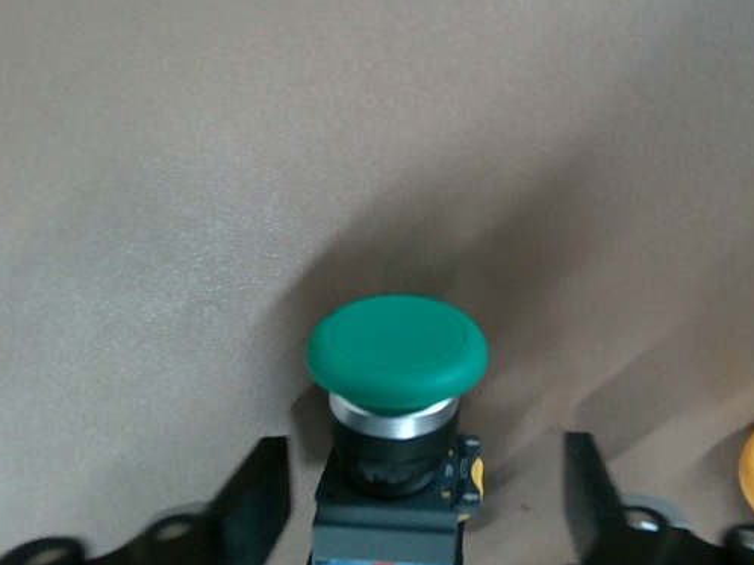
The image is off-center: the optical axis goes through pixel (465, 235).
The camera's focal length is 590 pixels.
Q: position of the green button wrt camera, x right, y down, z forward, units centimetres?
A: [-1.4, 2.4, 12.0]
